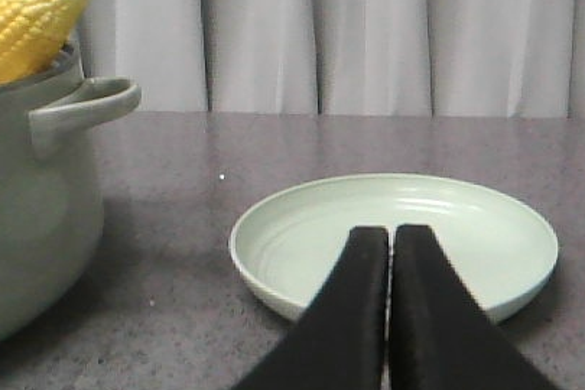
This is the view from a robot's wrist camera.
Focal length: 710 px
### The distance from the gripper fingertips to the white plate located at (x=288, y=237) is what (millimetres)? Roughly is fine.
About 365 millimeters

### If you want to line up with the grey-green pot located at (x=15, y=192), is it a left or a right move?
Left

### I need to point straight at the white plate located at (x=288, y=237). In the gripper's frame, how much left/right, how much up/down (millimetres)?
Left by 68 millimeters, then down by 185 millimeters

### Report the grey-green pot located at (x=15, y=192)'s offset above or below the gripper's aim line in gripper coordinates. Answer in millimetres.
Down by 94 millimeters

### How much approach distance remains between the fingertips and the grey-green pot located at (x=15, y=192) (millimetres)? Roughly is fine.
About 204 millimeters

